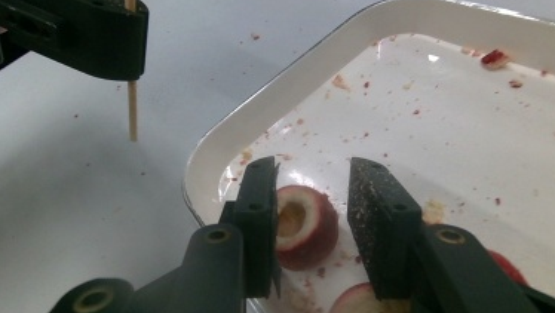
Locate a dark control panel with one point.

not in frame

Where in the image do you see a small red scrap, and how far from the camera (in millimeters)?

<494, 58>, 135 mm

